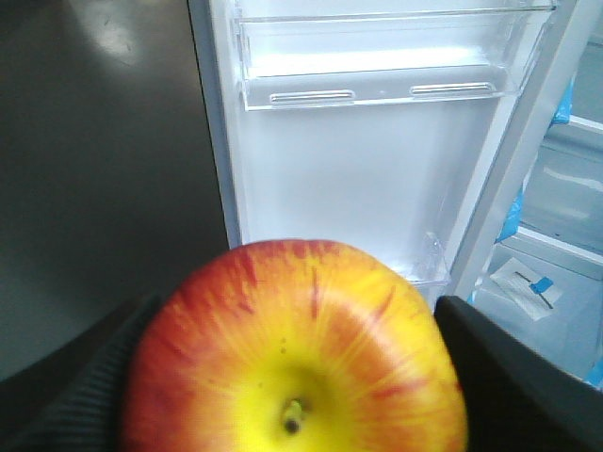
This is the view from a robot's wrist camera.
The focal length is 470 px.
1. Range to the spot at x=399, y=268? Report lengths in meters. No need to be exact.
0.74m
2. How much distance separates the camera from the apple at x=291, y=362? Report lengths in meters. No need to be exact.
0.09m
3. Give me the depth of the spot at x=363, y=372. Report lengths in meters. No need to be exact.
0.09m
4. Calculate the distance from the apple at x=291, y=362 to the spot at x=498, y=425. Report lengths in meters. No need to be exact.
0.04m
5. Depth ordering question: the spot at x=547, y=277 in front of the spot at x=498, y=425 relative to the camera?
No
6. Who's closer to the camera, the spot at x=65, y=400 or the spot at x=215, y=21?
The spot at x=65, y=400
